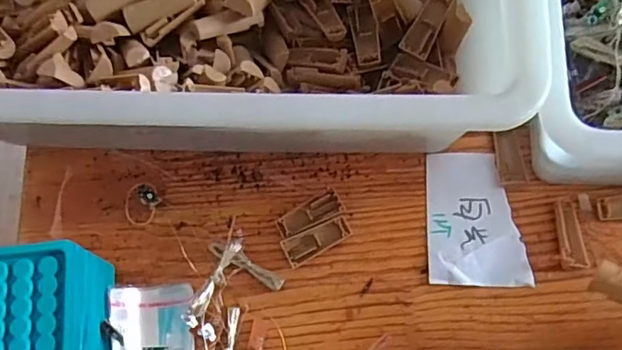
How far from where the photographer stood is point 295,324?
0.388 metres

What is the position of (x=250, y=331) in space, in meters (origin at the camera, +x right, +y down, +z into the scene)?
(-0.042, 0.109, 0.384)

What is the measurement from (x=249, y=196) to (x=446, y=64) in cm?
17.4

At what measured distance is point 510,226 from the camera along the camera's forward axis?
40.0cm

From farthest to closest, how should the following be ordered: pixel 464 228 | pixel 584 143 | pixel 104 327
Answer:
pixel 464 228 → pixel 104 327 → pixel 584 143

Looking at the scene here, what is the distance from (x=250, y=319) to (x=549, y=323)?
0.206m

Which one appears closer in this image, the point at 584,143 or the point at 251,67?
the point at 584,143

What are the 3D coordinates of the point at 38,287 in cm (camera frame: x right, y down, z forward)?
(-15.8, 6.6, 32.5)

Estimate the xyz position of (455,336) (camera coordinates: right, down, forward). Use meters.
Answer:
(0.099, 0.112, 0.379)

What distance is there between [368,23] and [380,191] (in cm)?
12.1

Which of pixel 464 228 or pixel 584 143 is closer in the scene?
pixel 584 143

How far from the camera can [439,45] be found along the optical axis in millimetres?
419

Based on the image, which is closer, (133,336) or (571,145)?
(571,145)

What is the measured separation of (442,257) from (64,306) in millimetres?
247

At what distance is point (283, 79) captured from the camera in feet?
1.329

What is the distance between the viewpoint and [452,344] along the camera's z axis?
0.377m

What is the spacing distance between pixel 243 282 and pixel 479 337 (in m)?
0.169

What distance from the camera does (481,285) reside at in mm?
388

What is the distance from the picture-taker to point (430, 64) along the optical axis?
0.417m

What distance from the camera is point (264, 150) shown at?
0.439 m

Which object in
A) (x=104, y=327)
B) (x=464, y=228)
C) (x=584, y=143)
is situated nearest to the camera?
(x=584, y=143)

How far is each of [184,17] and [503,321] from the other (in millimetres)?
299

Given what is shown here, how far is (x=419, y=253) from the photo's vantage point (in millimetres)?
401
